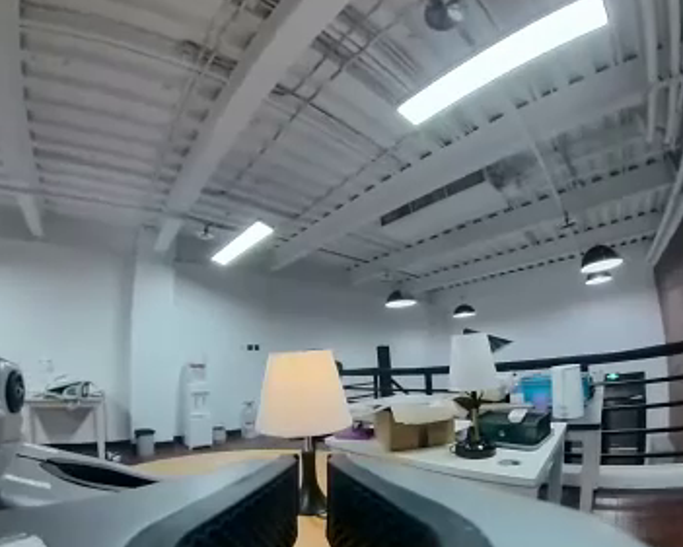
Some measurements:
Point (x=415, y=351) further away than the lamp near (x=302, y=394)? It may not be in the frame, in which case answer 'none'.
Yes.
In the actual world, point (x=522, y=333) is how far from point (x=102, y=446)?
603 cm.
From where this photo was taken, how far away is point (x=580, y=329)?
390 cm.
